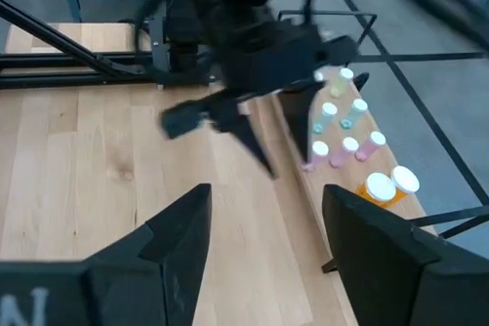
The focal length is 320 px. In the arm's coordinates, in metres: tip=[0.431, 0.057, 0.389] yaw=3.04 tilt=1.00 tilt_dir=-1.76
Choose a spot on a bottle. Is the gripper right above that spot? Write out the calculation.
Bottle: pixel (347, 149)
Going straight down, the gripper lands: below the picture
Gap right in the picture ≈ 0.211 m
Gap up in the picture ≈ 0.253 m
Picture right, in the arm's axes = (cos(yaw), sin(yaw)) = (cos(3.04), sin(3.04)) = (-0.995, 0.101)
Picture up, in the arm's axes = (-sin(yaw), cos(yaw)) = (-0.101, -0.995)
Move = gap right · picture right + gap up · picture up = 0.211 · (-0.995, 0.101) + 0.253 · (-0.101, -0.995) = (-0.235, -0.230) m
Target = tip + move = (0.431, 0.057) + (-0.235, -0.230) = (0.196, -0.173) m
Distance to move = √((-0.235)² + (-0.230)²) = 0.329 m
Lined up (within 0.02 m)? 0.329 ≥ 0.02, so no
